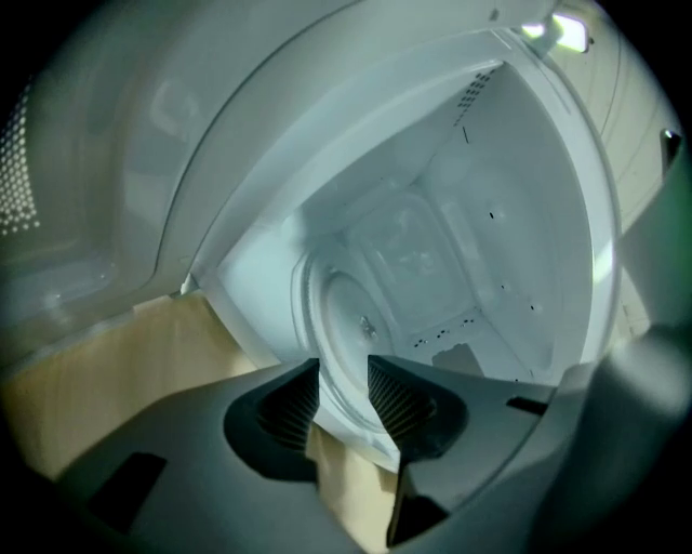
The range from the camera to the spot at pixel 465,280 is 267 mm.
In the comparison between the spot at pixel 410,278 and the spot at pixel 314,292, the closer to the camera is the spot at pixel 314,292.
Between the spot at pixel 477,361 and the spot at pixel 385,220, the one lying at greater depth is the spot at pixel 385,220.
The distance between the camera and the spot at pixel 217,361 comes out to 91 mm.
In camera coordinates, the spot at pixel 344,297 has a depth of 208 mm.
Taking depth into account, the spot at pixel 314,292 and the spot at pixel 410,278 are 212 mm apart.
